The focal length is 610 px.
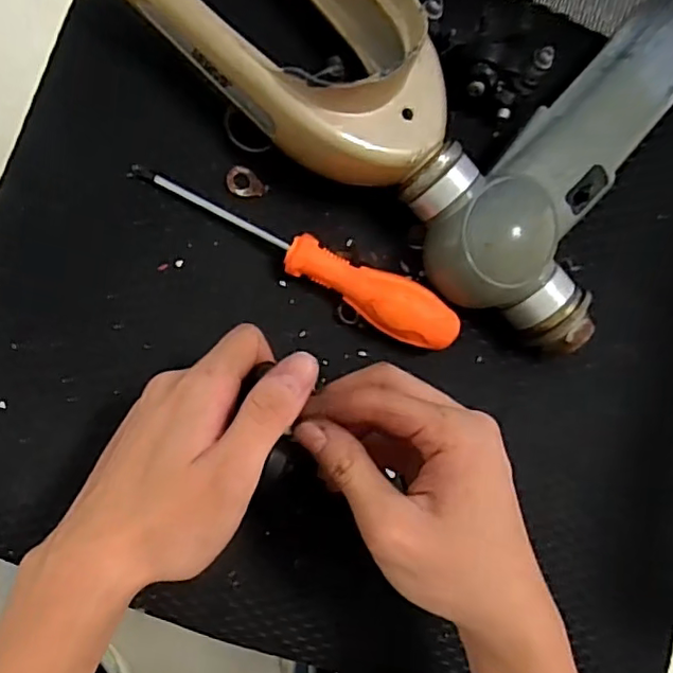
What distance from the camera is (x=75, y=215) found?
0.327m

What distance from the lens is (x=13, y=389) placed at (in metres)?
0.299

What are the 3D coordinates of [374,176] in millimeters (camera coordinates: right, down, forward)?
(18, -85, 352)

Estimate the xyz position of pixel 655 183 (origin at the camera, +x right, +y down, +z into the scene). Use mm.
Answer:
(200, -94, 445)

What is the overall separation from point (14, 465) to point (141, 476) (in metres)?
0.111

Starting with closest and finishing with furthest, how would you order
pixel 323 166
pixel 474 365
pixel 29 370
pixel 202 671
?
1. pixel 29 370
2. pixel 323 166
3. pixel 474 365
4. pixel 202 671

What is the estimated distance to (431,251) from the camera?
36.4 centimetres

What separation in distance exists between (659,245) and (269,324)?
0.255 metres

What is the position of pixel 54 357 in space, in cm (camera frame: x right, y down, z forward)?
(-15.1, 1.1, 30.7)

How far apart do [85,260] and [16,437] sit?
103 mm

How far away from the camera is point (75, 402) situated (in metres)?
0.304

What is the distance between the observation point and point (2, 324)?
306 mm

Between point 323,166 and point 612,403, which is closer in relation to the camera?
point 323,166

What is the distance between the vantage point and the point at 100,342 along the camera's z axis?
0.316 meters

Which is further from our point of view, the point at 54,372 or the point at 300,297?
the point at 300,297

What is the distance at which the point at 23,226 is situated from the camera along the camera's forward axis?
32.3 cm

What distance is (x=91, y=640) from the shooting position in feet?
0.698

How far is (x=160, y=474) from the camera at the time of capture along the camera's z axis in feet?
0.743

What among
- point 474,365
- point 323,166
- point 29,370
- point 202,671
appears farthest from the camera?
point 202,671

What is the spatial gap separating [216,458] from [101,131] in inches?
8.53

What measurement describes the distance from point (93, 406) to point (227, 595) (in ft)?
0.418

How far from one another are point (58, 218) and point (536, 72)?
0.971 feet

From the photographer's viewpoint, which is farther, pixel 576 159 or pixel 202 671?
pixel 202 671
